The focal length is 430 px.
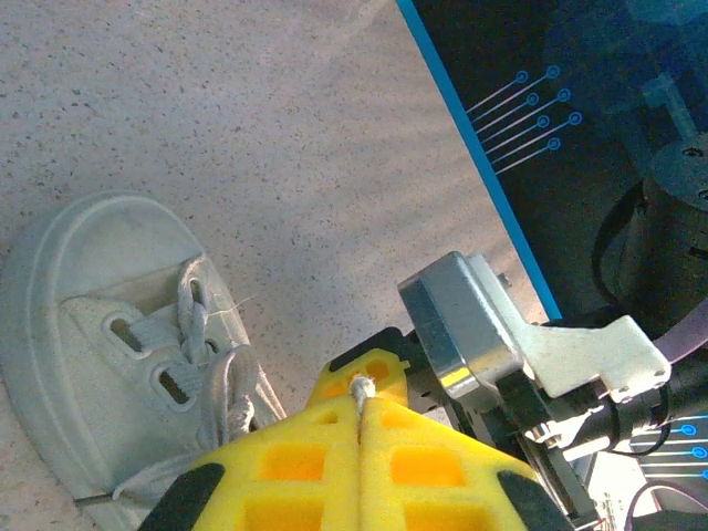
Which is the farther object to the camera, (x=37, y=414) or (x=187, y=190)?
(x=187, y=190)

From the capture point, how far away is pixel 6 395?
0.610ft

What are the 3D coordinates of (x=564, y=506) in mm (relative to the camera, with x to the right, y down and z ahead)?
(74, 84, 149)

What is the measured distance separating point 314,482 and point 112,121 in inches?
10.79

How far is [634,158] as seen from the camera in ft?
1.892

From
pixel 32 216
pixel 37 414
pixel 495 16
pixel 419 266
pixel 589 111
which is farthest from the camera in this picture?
pixel 495 16

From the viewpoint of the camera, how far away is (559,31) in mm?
593

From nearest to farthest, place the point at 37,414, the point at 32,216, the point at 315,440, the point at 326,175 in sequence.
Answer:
1. the point at 315,440
2. the point at 37,414
3. the point at 32,216
4. the point at 326,175

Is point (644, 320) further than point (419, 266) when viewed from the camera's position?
No

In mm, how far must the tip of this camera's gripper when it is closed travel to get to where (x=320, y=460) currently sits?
24

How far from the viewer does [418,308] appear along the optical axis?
0.134m

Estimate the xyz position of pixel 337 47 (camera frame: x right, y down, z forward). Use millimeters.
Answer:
(-18, -241, 474)

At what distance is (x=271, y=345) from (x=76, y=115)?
0.181 m

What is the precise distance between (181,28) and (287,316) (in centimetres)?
23.4

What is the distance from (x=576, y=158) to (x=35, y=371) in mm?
667

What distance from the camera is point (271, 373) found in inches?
11.09

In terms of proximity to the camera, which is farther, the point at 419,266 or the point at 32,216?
the point at 419,266

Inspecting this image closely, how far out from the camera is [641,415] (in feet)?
0.580

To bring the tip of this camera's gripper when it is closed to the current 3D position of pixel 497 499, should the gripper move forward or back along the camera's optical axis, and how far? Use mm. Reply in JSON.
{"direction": "back", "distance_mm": 37}

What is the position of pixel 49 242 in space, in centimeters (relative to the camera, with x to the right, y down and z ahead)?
(-12.9, -0.9, 18.0)

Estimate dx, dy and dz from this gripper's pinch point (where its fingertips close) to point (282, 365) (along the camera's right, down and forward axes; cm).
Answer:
(-4.9, 3.3, 19.7)

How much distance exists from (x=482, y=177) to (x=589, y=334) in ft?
1.884

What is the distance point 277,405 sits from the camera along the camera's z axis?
0.209 meters

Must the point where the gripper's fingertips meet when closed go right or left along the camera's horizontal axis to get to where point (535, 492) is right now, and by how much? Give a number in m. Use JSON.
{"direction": "right", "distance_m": 0.023}

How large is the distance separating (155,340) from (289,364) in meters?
0.123

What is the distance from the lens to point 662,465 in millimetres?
652

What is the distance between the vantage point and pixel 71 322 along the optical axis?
16.9 cm
